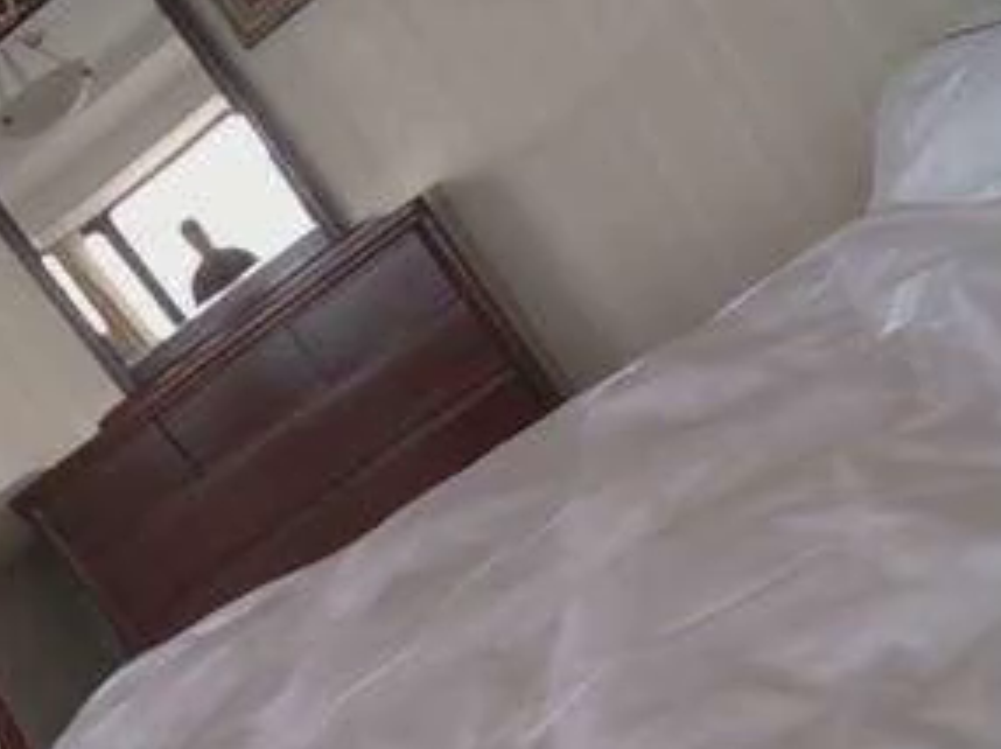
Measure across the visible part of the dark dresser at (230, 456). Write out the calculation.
Real size ~ 110.4 cm
Edges: (72, 560), (485, 290)
Size in the image = sqrt((485 - 72)**2 + (560 - 290)**2) = 493 px
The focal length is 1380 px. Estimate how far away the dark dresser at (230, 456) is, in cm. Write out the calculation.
Depth = focal length * real size / size in the image = 1380 * 110.4 / 493 = 309.0 cm
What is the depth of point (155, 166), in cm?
323.4
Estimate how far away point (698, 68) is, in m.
3.161
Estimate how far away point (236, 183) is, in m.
3.243
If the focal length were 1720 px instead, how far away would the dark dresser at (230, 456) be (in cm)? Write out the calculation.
Depth = focal length * real size / size in the image = 1720 * 110.4 / 493 = 385.2 cm
